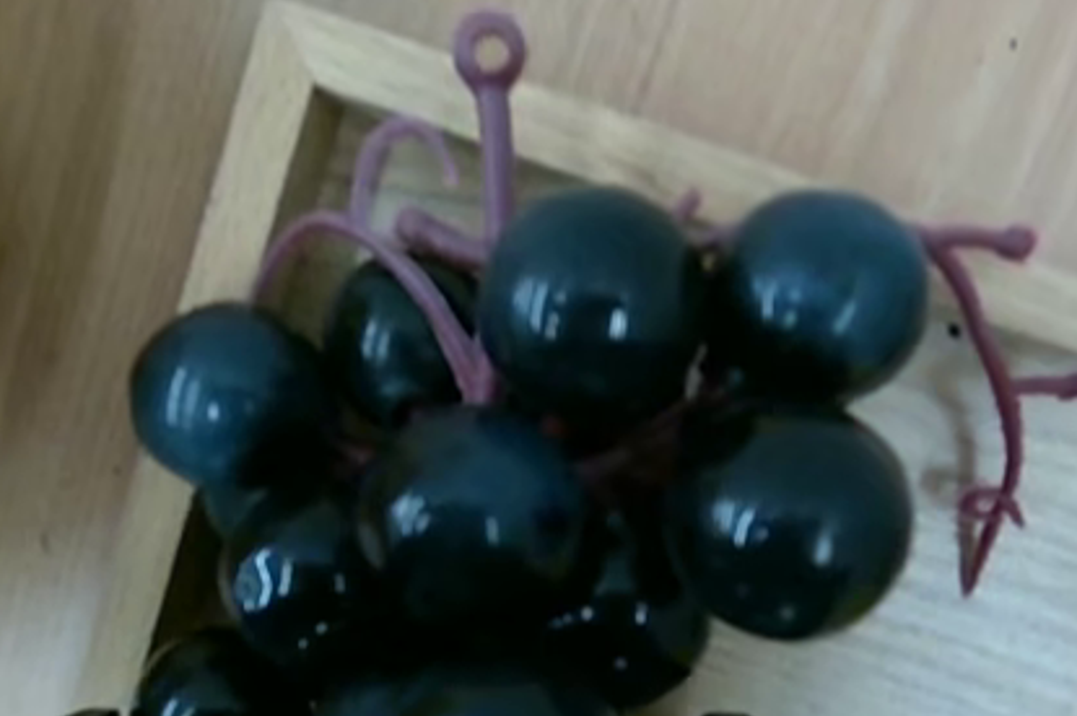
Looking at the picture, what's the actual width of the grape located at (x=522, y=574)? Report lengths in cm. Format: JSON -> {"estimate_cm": 1.8}
